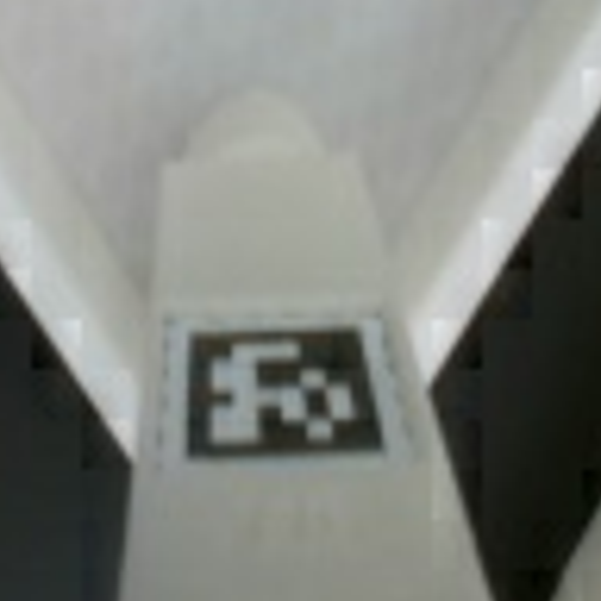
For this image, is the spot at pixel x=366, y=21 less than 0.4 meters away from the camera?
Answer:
Yes.
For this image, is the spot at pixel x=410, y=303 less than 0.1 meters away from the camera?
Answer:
No.
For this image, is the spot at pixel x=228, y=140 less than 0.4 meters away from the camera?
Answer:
Yes.
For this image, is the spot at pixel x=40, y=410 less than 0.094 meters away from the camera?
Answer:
No.
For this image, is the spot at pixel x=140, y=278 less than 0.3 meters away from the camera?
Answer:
Yes.
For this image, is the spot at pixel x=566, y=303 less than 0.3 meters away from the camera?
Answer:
Yes.
